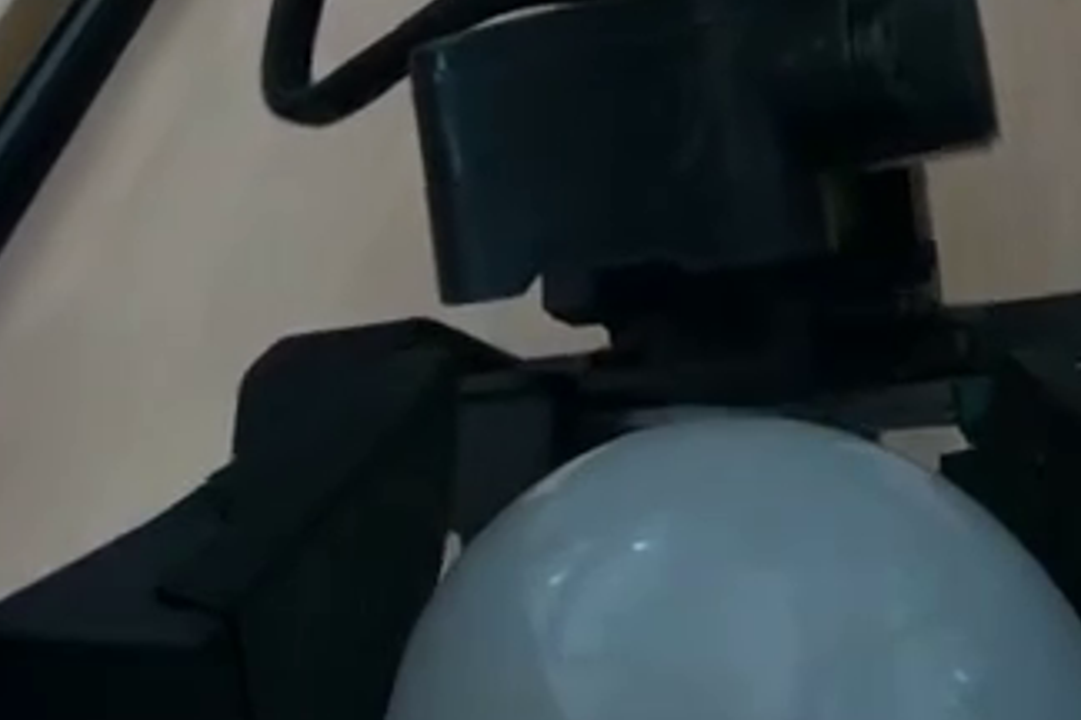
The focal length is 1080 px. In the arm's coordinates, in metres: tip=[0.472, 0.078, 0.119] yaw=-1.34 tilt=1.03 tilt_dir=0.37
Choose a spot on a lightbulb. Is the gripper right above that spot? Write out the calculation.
Lightbulb: pixel (739, 621)
Spot straight below the gripper: (828, 692)
Offset right in the picture: about 0.003 m
Offset up in the picture: about -0.030 m (as if seen from straight overhead; perspective puts the point's pixel above the landing spot)
Picture right, in the arm's axes = (cos(yaw), sin(yaw)) = (cos(-1.34), sin(-1.34)) = (0.229, -0.973)
Picture up, in the arm's axes = (-sin(yaw), cos(yaw)) = (0.973, 0.229)
Move = offset right * picture right + offset up * picture up = 0.003 * (0.229, -0.973) + (-0.030) * (0.973, 0.229) = (-0.029, -0.010) m
Target = tip + move = (0.472, 0.078) + (-0.029, -0.010) = (0.443, 0.068) m
Length of the move = sqrt((-0.029)^2 + (-0.010)^2) = 0.031 m
Lined up (within 0.02 m)? 0.031 >= 0.02, so no
